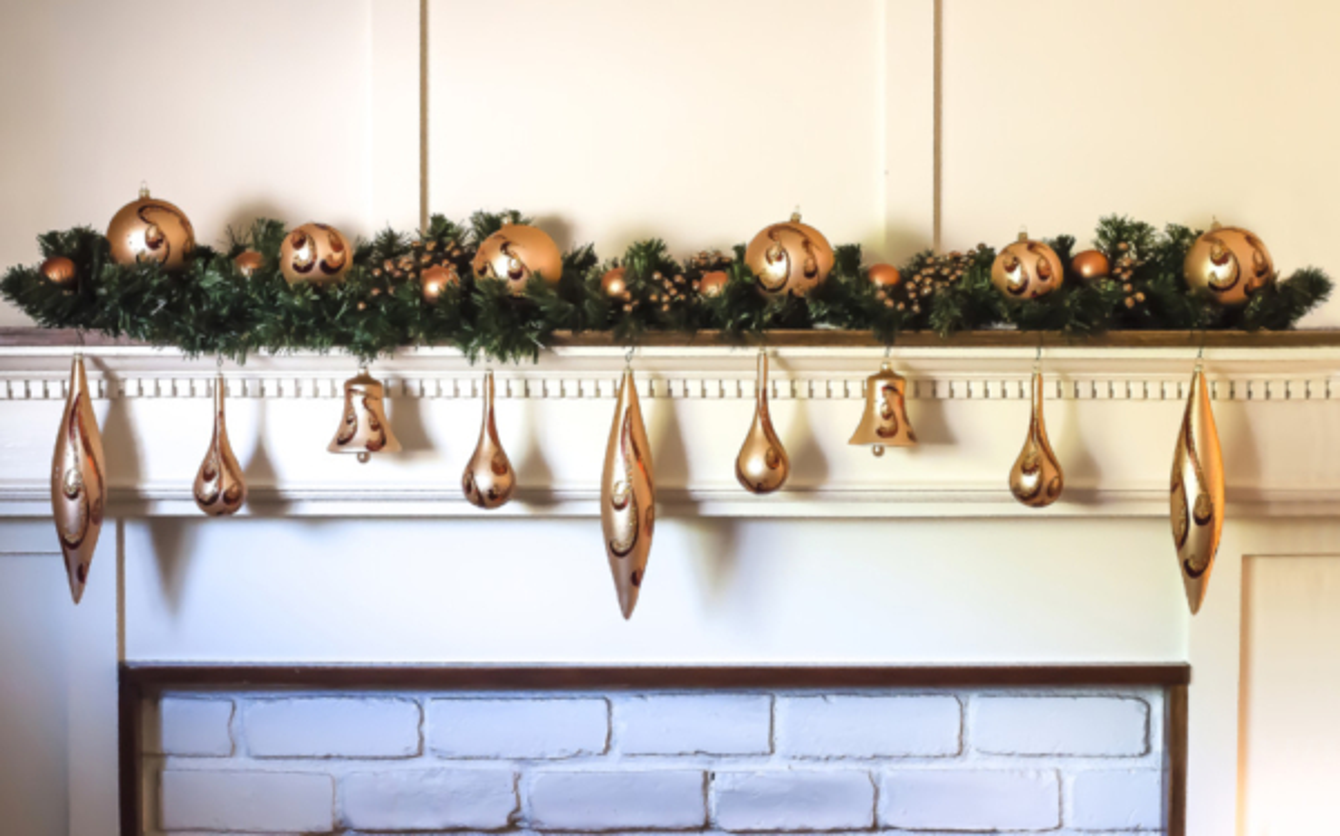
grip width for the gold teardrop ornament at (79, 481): 0.054 meters
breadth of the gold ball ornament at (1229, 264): 0.087 meters
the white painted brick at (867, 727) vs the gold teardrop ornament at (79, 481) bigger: The gold teardrop ornament
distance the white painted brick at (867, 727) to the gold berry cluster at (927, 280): 0.496 meters
